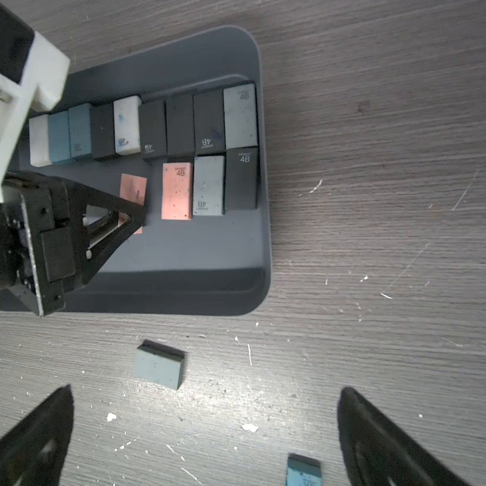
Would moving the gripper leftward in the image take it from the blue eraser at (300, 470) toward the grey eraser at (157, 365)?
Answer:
Yes.
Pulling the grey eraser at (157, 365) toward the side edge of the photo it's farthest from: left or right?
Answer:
Right.
